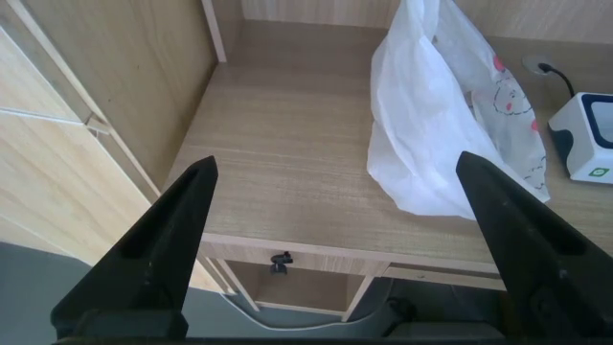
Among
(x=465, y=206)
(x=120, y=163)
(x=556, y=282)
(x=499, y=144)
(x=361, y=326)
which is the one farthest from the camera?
(x=361, y=326)

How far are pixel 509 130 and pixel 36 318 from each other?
1364 millimetres

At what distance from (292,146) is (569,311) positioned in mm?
394

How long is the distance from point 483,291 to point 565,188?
709mm

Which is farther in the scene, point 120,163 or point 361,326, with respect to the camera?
point 361,326

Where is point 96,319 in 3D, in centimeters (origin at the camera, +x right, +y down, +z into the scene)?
(-4.3, 2.9, 6.4)

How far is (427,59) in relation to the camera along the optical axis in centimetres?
34.9

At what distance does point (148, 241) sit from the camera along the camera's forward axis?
8.8cm

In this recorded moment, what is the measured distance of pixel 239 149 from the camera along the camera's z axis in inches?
17.55

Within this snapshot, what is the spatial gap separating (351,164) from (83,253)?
79.0cm

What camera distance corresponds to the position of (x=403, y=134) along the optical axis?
37.3 centimetres

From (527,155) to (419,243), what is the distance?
0.188 metres

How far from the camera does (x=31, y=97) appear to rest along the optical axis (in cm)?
31.0

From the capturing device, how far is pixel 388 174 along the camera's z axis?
0.377m

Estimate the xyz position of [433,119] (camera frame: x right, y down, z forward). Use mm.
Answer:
(142, -66, 350)

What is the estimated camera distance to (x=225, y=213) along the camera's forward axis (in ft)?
1.284

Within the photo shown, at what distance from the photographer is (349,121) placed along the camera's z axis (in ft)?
1.574

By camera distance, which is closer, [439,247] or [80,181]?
[439,247]

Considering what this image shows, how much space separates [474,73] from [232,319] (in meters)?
0.901

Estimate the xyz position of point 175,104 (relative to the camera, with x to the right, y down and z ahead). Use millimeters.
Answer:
(-194, -110, 472)

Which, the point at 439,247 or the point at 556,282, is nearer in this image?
the point at 556,282

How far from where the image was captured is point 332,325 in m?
0.949

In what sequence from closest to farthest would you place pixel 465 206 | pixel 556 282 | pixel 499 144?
pixel 556 282, pixel 465 206, pixel 499 144
